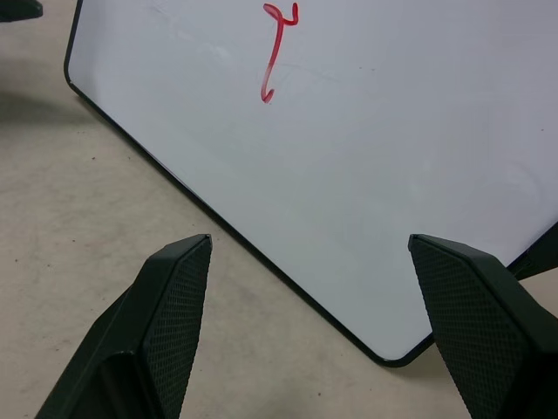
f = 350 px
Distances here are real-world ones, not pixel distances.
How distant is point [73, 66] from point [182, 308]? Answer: Approximately 25.1 centimetres
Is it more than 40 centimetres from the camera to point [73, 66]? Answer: No
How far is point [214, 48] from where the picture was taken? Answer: Approximately 19.0 centimetres
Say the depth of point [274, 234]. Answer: Approximately 20.0 centimetres
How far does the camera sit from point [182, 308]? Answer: Approximately 7.7 centimetres
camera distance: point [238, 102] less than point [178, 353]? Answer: No
